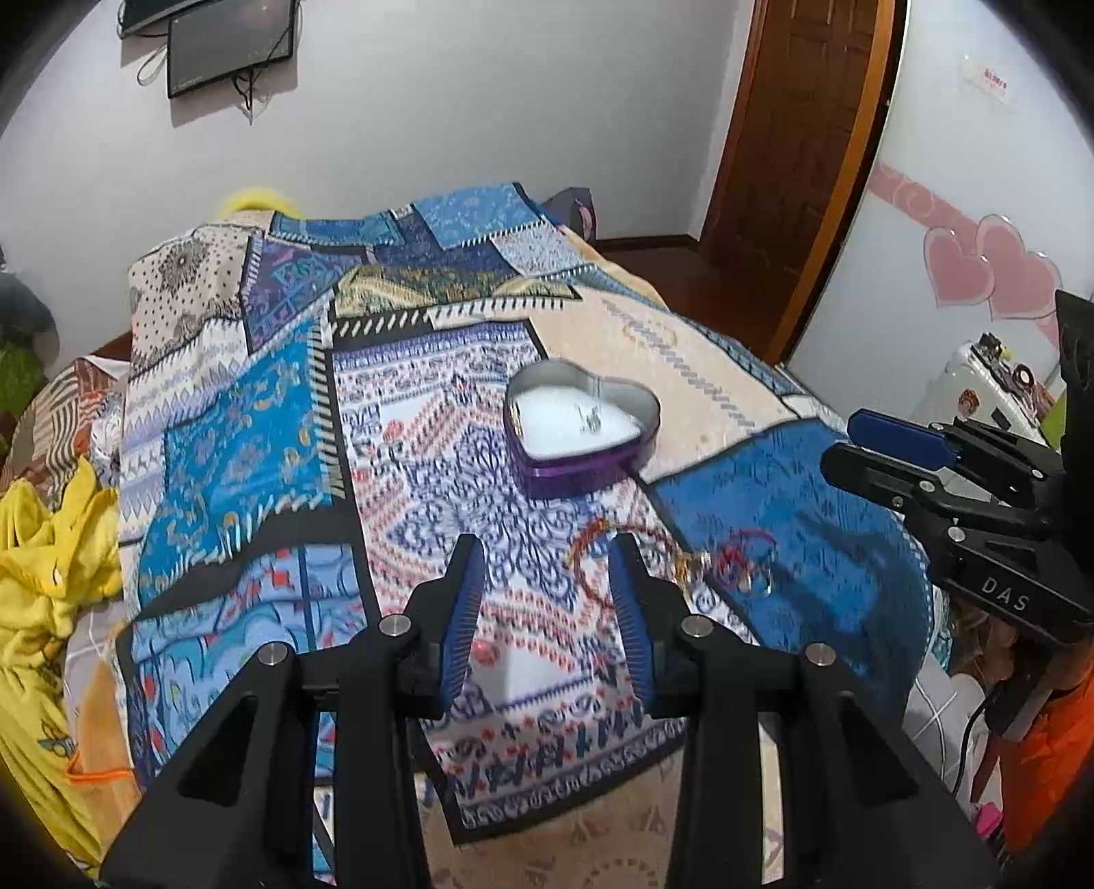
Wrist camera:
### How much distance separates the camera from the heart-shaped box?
0.260 m

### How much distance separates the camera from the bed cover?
0.246 m

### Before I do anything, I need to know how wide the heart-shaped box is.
0.090 m

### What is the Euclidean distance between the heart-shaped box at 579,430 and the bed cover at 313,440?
0.174 m

